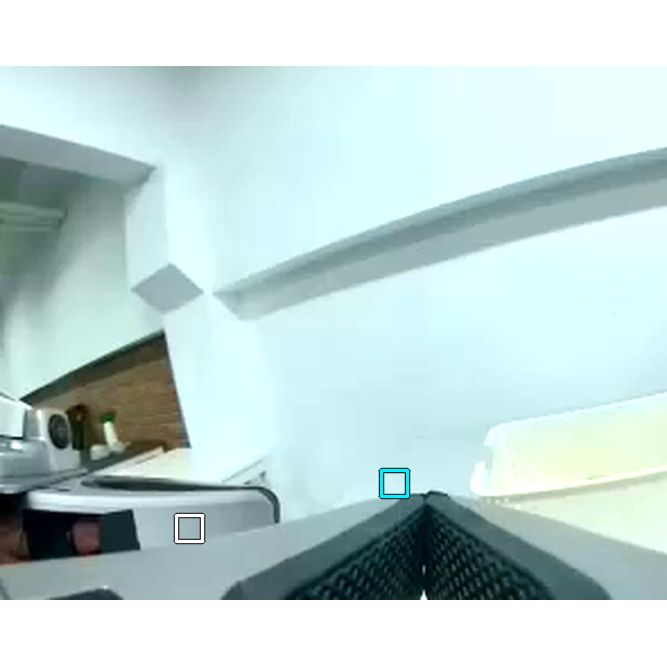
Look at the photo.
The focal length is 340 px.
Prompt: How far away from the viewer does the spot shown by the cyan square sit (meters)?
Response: 0.789

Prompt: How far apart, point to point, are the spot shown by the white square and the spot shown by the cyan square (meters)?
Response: 0.737

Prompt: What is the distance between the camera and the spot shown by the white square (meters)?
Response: 0.140

